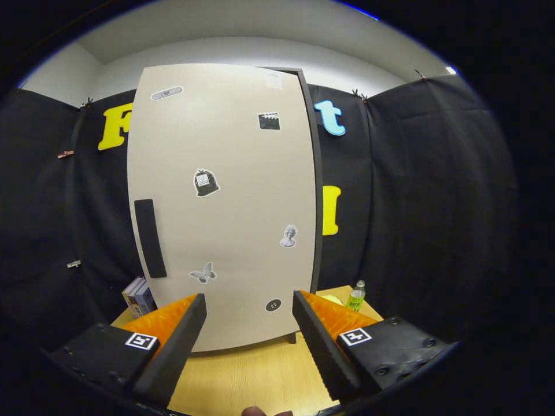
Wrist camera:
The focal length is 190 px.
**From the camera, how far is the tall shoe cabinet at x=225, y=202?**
~330 millimeters

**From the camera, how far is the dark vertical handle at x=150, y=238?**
~264 millimeters

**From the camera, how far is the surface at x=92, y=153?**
~624 millimeters

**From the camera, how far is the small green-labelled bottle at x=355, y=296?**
~632 millimeters

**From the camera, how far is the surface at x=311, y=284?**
~452 millimeters

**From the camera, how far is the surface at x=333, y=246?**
~1144 millimeters

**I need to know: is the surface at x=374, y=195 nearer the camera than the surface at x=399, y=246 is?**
No

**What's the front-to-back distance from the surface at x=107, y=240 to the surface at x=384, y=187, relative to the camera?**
~415 millimeters

